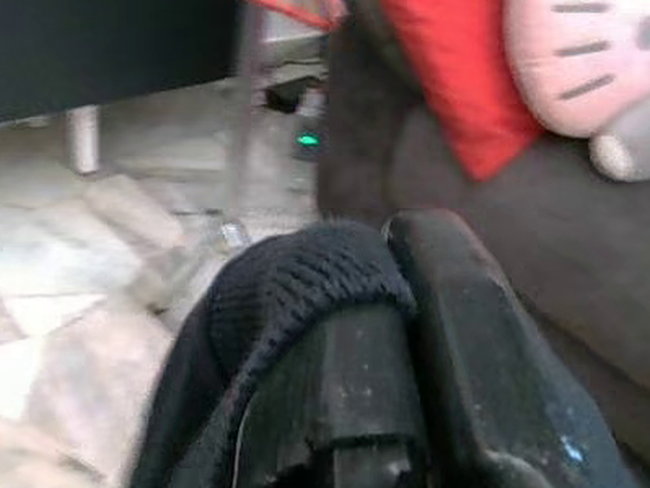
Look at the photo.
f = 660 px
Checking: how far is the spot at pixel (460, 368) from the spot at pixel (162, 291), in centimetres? Around 114.2 cm.
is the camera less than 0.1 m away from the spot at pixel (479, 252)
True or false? true
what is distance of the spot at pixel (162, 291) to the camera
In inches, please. The camera is 45.7 in from the spot at pixel (162, 291).
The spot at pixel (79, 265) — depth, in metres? Depth: 1.183 m.
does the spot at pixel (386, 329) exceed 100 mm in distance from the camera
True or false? false
